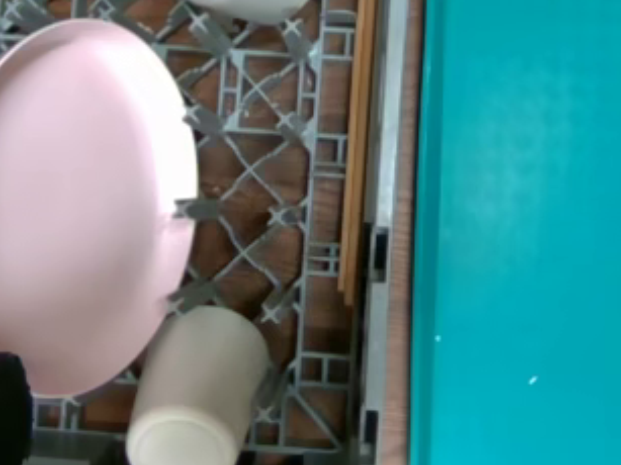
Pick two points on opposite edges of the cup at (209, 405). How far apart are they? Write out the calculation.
Real size ≈ 6.3 cm
Edge pixels: (140, 381), (251, 420)
Apparent size = √((251 - 140)² + (420 - 381)²) = 118 px
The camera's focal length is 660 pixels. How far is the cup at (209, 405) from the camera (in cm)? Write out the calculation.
Depth = focal length · real size / apparent size = 660 · 6.3 / 118 = 35.2 cm
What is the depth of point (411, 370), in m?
0.432
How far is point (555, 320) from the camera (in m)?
0.438
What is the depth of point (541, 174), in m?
0.443
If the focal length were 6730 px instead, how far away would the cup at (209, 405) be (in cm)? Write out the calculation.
Depth = focal length · real size / apparent size = 6730 · 6.3 / 118 = 359.3 cm
